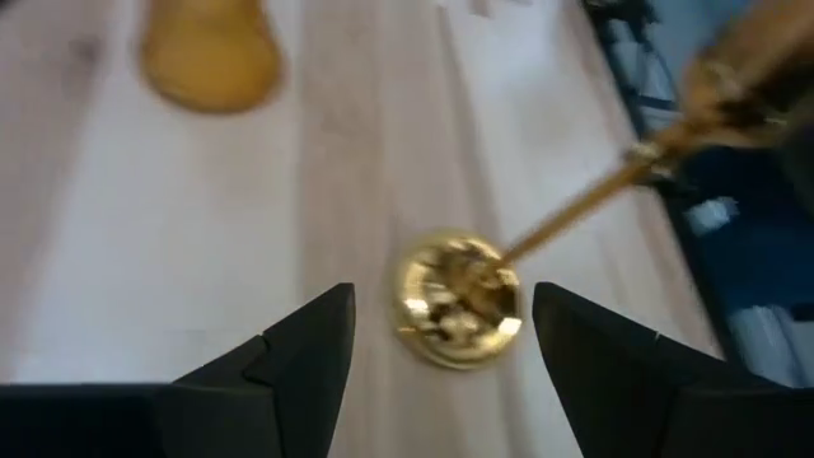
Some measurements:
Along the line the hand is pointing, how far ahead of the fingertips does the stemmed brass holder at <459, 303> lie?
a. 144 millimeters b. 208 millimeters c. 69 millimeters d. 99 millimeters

c

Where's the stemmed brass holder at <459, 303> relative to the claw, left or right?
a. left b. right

b

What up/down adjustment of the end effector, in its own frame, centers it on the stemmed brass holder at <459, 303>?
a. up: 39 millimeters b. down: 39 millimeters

b

